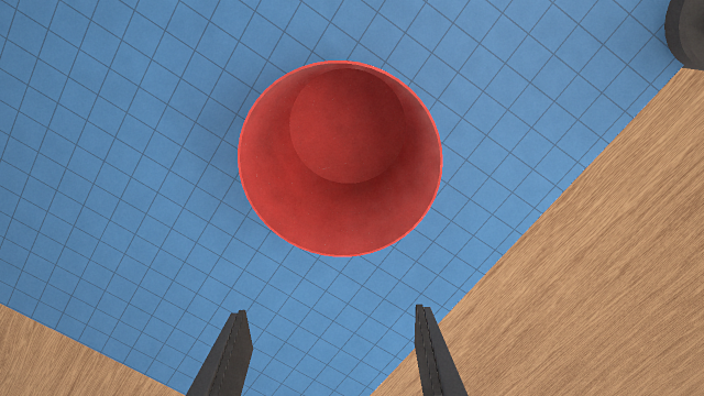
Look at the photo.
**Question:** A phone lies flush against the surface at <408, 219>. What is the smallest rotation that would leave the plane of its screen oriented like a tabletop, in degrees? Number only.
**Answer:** 85

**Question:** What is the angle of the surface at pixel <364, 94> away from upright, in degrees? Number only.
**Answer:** 90

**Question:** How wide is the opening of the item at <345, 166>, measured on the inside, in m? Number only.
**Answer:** 0.13

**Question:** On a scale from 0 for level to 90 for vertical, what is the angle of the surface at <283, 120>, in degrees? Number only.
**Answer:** 82

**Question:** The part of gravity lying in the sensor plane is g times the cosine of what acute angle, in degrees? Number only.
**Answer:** 68

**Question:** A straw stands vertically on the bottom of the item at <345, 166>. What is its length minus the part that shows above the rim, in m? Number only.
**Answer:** 0.11

